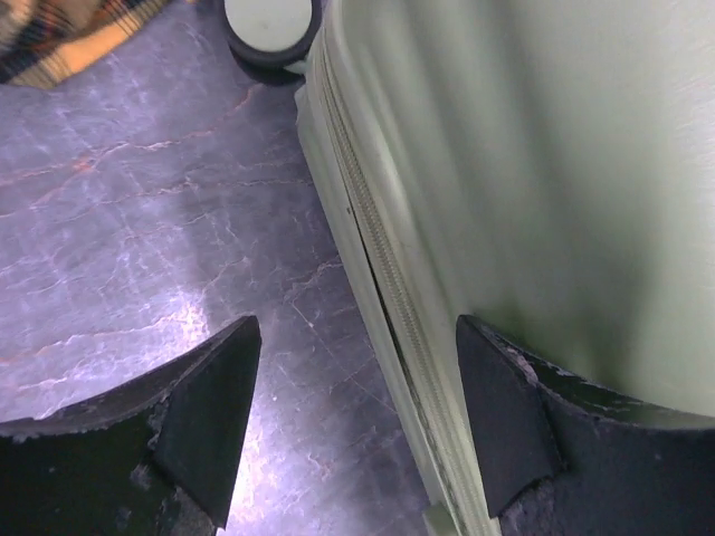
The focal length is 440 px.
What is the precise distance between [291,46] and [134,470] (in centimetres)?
25.1

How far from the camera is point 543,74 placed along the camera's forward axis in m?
0.093

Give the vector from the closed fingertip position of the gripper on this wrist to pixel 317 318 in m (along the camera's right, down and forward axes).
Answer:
(-0.029, 0.015, 0.143)

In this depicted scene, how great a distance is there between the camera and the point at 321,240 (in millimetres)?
290

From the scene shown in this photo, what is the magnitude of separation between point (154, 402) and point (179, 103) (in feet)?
0.772

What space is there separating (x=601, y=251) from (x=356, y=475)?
0.873 feet

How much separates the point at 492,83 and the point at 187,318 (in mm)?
230

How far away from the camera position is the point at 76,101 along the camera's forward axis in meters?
0.247

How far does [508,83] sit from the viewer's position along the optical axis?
0.101 meters

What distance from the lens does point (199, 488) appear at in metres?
0.091

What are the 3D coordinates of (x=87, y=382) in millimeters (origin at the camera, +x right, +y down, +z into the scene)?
(-164, 68, 256)

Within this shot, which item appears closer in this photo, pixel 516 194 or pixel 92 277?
pixel 516 194

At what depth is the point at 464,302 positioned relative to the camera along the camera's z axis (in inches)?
5.66

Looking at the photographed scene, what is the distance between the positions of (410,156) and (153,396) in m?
0.102

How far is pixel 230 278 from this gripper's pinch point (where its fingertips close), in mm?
151

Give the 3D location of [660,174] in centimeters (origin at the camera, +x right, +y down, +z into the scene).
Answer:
(5.6, -1.7, 8.1)

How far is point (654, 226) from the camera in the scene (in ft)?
0.276

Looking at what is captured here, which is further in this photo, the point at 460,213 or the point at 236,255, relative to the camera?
the point at 236,255

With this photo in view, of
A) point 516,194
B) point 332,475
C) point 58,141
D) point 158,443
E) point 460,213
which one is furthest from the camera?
point 332,475

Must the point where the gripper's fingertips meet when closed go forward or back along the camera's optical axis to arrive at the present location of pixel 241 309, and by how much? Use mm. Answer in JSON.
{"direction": "forward", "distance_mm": 130}

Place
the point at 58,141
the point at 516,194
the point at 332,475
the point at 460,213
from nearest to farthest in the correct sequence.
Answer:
the point at 516,194 → the point at 460,213 → the point at 58,141 → the point at 332,475

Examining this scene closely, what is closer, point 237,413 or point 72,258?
point 237,413

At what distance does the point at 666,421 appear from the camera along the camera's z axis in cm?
6.2

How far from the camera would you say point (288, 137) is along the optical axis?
0.925 ft

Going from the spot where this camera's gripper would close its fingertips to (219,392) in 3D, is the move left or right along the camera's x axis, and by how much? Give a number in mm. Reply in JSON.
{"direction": "left", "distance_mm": 32}

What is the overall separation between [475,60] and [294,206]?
19.2 cm

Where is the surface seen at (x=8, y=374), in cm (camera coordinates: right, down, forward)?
(-20.2, 6.1, 24.5)
